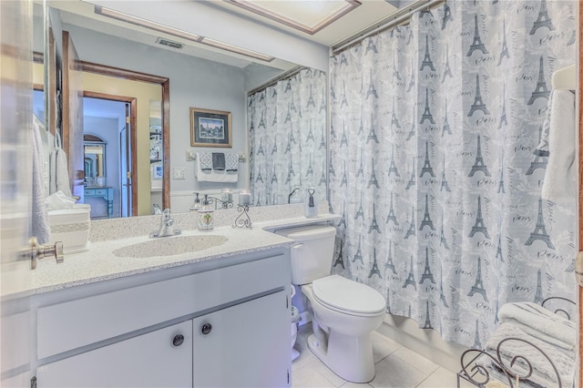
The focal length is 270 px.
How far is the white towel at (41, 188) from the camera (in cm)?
70.7
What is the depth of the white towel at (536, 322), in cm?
83.6
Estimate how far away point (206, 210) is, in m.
1.55
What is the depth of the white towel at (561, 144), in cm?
66.5
